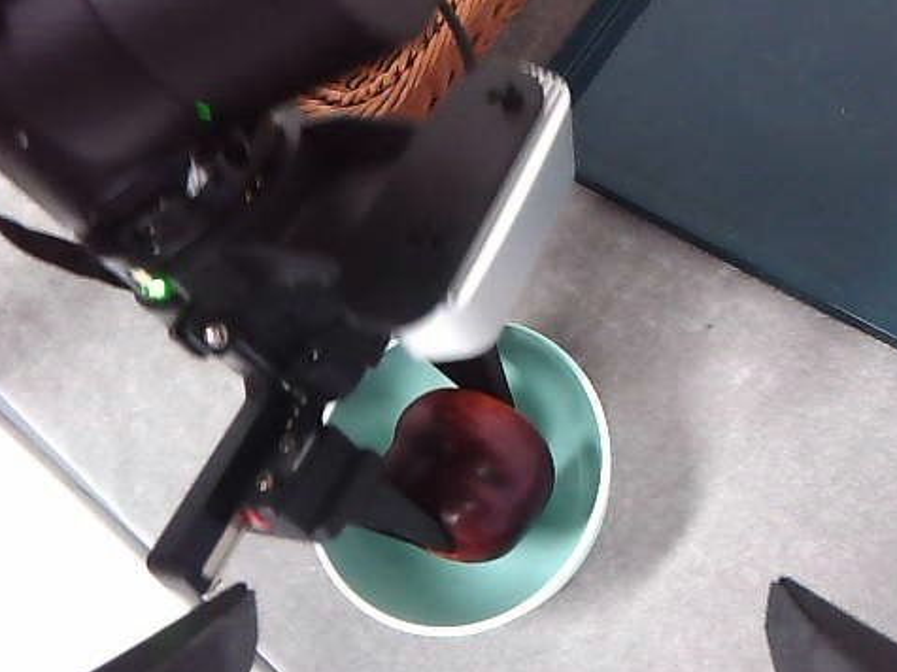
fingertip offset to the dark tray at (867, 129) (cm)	right by 14.9 / up by 5.0 / forward by 27.3
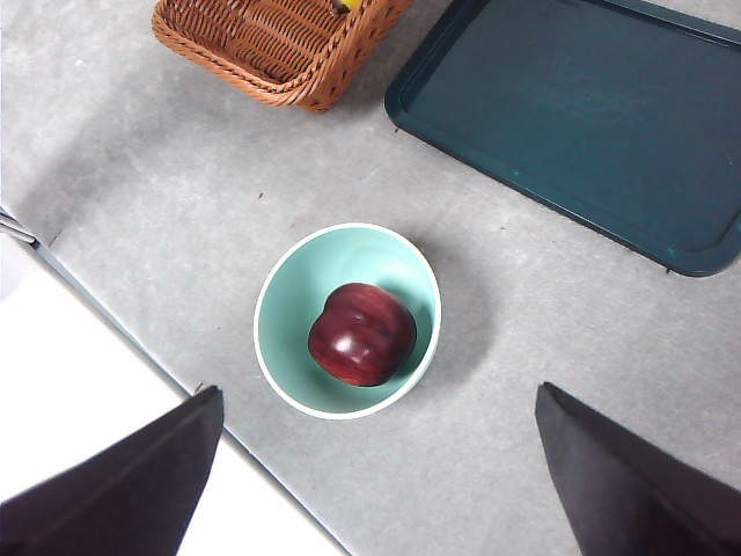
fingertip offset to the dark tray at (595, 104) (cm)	right by 14.8 / up by 5.2 / forward by 27.5
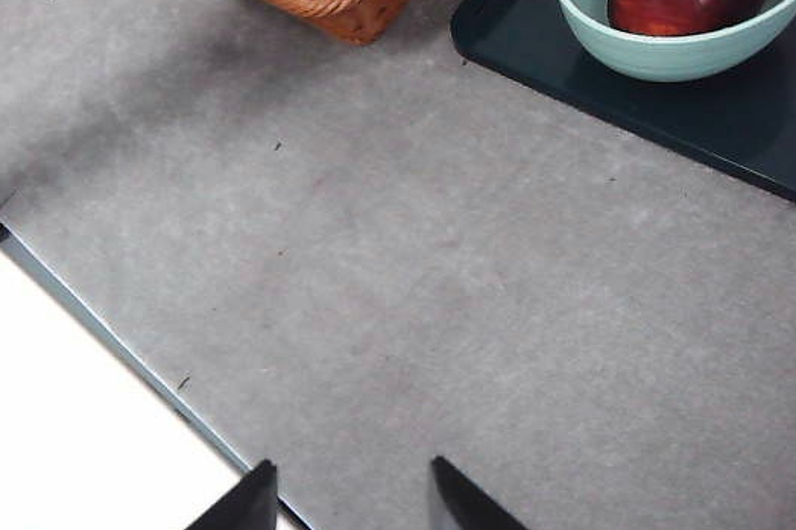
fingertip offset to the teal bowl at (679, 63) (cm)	right by 14.5 / up by 6.7 / forward by 21.9
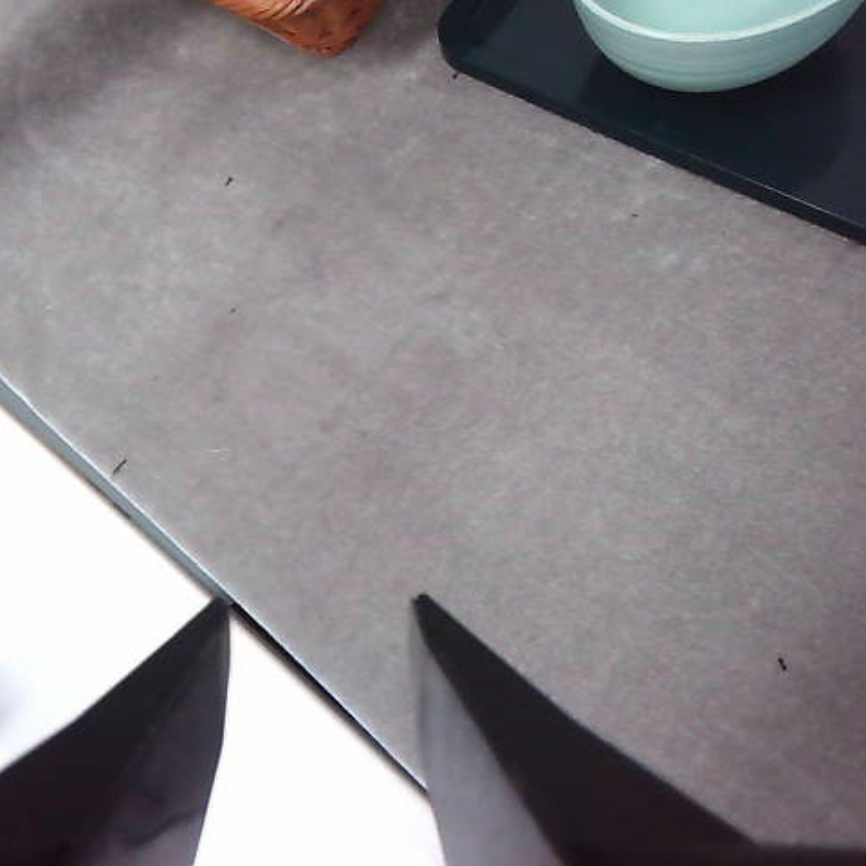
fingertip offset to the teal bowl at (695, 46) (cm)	right by 13.2 / up by 9.4 / forward by 21.0
